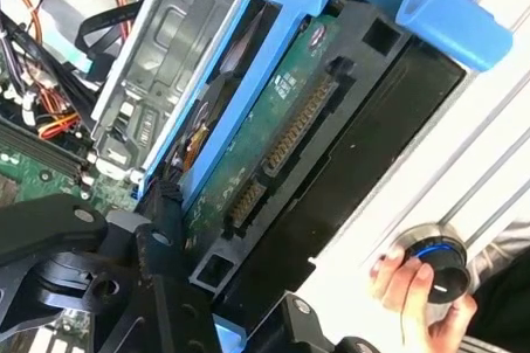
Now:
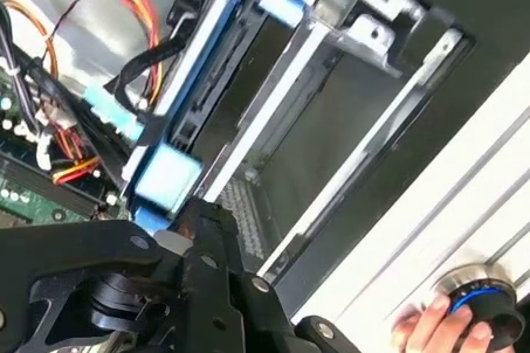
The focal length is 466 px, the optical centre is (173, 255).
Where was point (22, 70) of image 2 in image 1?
[9, 35]
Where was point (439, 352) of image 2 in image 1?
[396, 299]
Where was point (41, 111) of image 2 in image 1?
[26, 73]
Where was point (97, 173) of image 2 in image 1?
[79, 134]
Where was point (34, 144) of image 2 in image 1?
[21, 105]
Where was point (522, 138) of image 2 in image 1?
[464, 104]
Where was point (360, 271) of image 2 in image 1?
hidden
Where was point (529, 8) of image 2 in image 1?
out of view
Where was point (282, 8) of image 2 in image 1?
out of view
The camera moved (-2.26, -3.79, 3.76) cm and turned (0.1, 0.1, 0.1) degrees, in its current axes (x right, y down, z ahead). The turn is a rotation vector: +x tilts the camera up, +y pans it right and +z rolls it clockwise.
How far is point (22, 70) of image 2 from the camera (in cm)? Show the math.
Same point in image 1: (9, 35)
Lens distortion: small
Corrected for the turn = (9, 35) rotated by (-0.1, -0.1, -0.1) degrees = (8, 36)
Parallax in y = 36 - 70 = -34 px
Pixels from centre = 36 - 255 = -219 px
Depth = (focal length * move down - pixels from centre * move ahead) / parallax = (466 * (-3.79) - (-219) * 3.76) / (-34) = (-1766.14 - (-823.44)) / (-34) = -942.7 / (-34) = 27.7 cm
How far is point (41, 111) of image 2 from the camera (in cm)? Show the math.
Same point in image 1: (26, 73)
Lens distortion: small
Corrected for the turn = (26, 73) rotated by (-0.1, -0.1, -0.1) degrees = (25, 74)
Parallax in y = 74 - 111 = -37 px
Pixels from centre = 74 - 255 = -181 px
Depth = (focal length * move down - pixels from centre * move ahead) / parallax = (466 * (-3.79) - (-181) * 3.76) / (-37) = (-1766.14 - (-680.56)) / (-37) = -1085.58 / (-37) = 29.3 cm
